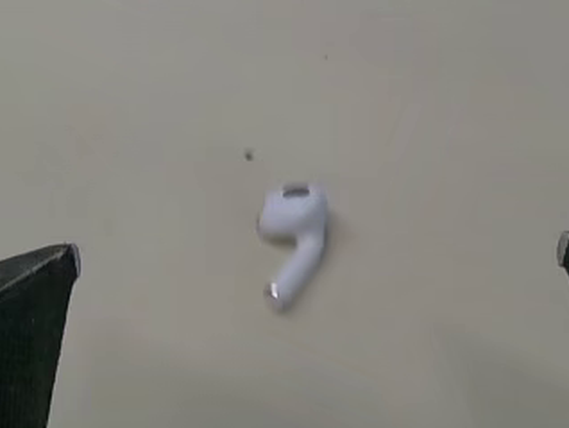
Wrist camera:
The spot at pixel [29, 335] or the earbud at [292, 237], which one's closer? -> The spot at pixel [29, 335]
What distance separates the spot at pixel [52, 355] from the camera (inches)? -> 3.5 in
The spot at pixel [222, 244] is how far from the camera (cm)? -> 16.4 cm
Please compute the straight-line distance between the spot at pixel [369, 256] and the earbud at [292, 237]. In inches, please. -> 0.7 in
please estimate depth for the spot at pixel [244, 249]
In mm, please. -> 164 mm
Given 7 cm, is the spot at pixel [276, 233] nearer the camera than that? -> No
